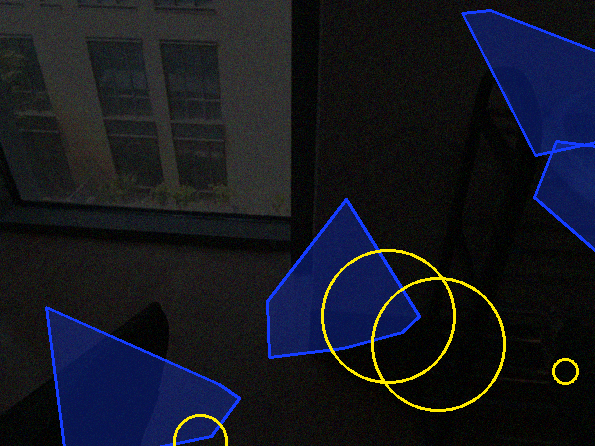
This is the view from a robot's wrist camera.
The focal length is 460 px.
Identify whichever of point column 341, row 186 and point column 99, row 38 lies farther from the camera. point column 99, row 38
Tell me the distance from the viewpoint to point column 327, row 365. about 73.8 cm
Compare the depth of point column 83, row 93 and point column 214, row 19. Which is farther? point column 83, row 93
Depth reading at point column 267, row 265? about 96.8 cm
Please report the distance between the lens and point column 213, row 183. about 101.0 cm
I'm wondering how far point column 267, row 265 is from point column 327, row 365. about 29.2 cm
